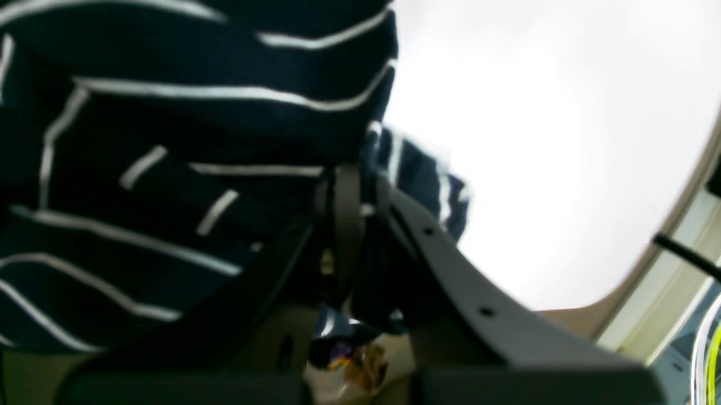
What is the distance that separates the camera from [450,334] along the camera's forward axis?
61mm

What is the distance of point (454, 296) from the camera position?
0.06m

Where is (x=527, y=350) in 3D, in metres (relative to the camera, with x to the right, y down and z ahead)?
(0.026, 0.023, 0.048)

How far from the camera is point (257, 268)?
0.228 ft

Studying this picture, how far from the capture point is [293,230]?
85mm

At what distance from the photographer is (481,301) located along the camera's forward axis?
59mm

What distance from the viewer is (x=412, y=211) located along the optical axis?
0.293 ft

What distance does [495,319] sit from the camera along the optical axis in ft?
0.18

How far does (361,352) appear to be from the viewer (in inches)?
36.59

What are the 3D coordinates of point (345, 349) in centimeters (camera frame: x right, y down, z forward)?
(-4.8, 43.1, 90.9)

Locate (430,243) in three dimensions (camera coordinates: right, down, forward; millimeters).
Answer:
(17, 10, 76)

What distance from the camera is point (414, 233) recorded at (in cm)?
7.9
